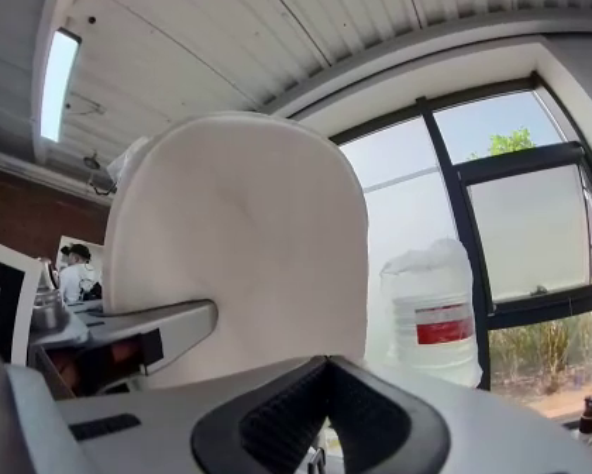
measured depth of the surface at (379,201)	130.1 centimeters.
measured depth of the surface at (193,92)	153.9 centimeters.
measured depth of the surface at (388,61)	108.1 centimeters.
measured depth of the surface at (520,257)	70.3 centimeters.
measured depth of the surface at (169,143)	13.5 centimeters.
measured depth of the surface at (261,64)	134.8 centimeters.
